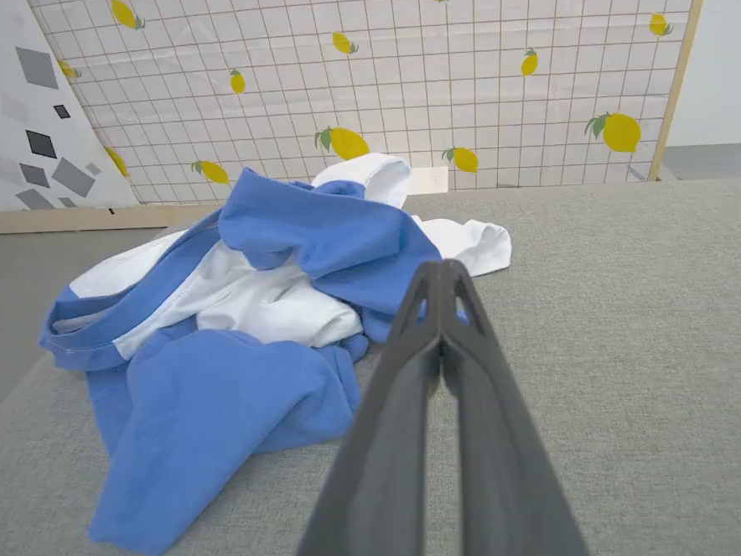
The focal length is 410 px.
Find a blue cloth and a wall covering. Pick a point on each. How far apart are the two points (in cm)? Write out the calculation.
Blue cloth: at (215, 398), depth ≈ 19.3 cm
Wall covering: at (484, 64), depth ≈ 78.3 cm
Offset in the image plane ≈ 47.0 cm
Depth offset = 78.3 - 19.3 = 59.0 cm
Distance = √(offset in the image plane² + depth offset²) = √(47.0² + 59.0²) = 75.4 cm
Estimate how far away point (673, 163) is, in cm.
105.8
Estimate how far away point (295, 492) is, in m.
0.198
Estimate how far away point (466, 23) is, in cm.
73.9
